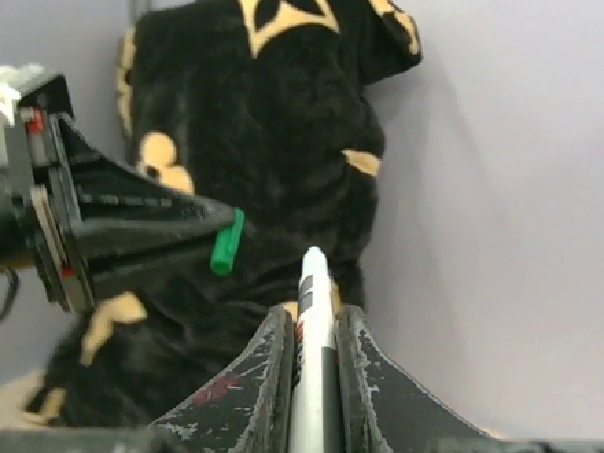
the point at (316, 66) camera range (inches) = 26.2
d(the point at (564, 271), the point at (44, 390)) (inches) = 25.5
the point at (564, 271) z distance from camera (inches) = 27.2
